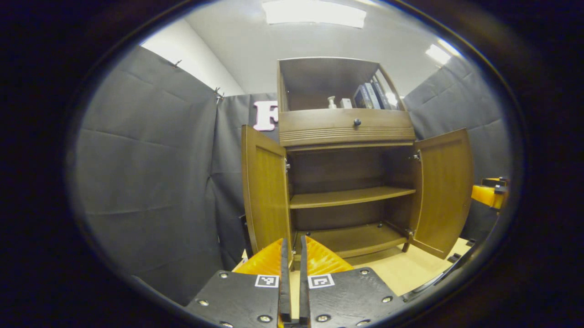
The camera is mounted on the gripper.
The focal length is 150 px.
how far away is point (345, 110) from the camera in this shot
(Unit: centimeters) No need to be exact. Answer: 53 centimeters
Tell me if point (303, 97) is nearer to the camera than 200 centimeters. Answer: Yes
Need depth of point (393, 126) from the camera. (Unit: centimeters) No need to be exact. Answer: 49 centimeters
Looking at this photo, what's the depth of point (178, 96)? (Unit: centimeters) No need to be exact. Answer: 69 centimeters
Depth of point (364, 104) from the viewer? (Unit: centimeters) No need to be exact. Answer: 71 centimeters
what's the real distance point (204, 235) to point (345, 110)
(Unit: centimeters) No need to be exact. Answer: 118 centimeters
